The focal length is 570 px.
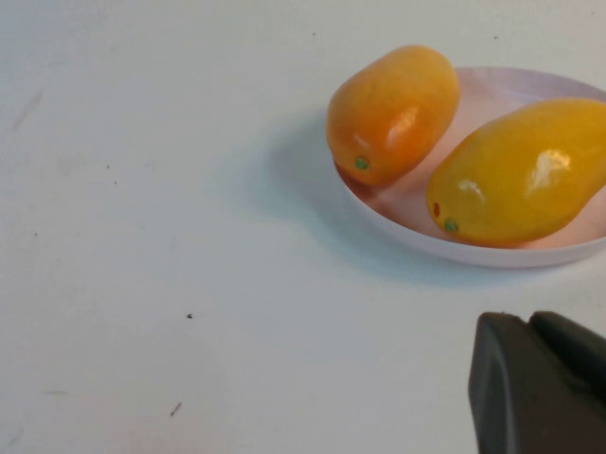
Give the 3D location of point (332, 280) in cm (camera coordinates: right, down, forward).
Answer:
(1.7, 2.3, 29.1)

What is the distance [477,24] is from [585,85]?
0.16 metres

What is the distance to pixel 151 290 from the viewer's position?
301mm

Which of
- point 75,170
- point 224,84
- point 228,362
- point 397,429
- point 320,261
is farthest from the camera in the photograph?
point 224,84

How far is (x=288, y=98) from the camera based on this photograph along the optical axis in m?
0.44

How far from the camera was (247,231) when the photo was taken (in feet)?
1.07

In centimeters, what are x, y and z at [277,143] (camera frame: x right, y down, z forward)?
(-1.5, -6.3, 39.3)

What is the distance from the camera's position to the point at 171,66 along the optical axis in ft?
1.65

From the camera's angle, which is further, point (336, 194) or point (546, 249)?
point (336, 194)

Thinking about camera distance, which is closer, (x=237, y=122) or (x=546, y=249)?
(x=546, y=249)

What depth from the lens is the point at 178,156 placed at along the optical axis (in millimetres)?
395

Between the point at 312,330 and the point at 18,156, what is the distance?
0.28m

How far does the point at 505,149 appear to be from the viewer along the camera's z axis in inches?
10.44

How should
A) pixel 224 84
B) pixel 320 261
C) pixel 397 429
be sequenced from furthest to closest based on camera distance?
pixel 224 84 > pixel 320 261 > pixel 397 429

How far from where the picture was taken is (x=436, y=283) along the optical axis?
0.927 feet

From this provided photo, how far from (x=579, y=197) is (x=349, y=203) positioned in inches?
4.79

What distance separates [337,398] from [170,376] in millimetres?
76

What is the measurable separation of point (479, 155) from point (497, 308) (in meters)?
0.07

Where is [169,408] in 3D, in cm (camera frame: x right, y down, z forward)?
(-5.5, 7.4, 24.6)

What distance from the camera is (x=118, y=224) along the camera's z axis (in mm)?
345

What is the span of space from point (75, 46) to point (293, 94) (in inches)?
10.01

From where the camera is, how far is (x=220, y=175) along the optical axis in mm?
372

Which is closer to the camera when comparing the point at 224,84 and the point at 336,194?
the point at 336,194
